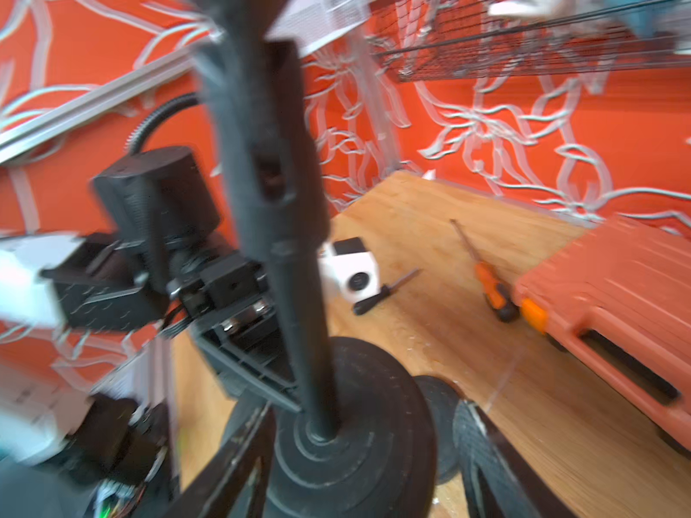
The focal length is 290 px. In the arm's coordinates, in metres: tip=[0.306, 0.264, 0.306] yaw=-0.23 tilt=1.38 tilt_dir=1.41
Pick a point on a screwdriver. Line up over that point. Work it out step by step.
Screwdriver: at (498, 294)
Going straight down, the gripper lands at: (415, 488)
Error right in the picture ≈ 0.110 m
Error up in the picture ≈ 0.252 m
Picture right, in the arm's axes = (cos(yaw), sin(yaw)) = (cos(-0.23), sin(-0.23)) = (0.974, -0.228)
Picture up, in the arm's axes = (-sin(yaw), cos(yaw)) = (0.228, 0.974)
Move = error right * picture right + error up * picture up = 0.110 * (0.974, -0.228) + 0.252 * (0.228, 0.974) = (0.165, 0.220) m
Target = tip + move = (0.306, 0.264) + (0.165, 0.220) = (0.471, 0.484) m
Distance to move = sqrt(0.165^2 + 0.220^2) = 0.275 m
Lined up to begin with (within 0.02 m)? 0.275 >= 0.02, so no
